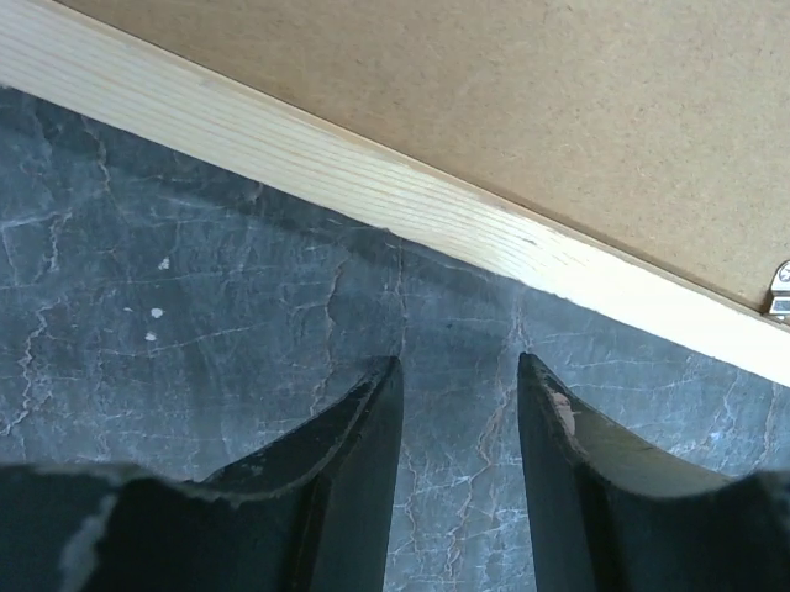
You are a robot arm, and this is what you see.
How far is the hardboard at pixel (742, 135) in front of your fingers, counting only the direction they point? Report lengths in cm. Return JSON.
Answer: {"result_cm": 3.0}
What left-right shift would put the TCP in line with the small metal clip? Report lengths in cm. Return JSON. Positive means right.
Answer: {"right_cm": 9.3}
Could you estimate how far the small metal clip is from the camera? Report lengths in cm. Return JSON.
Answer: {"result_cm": 14.8}
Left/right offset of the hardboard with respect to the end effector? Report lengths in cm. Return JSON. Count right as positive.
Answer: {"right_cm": 6.9}
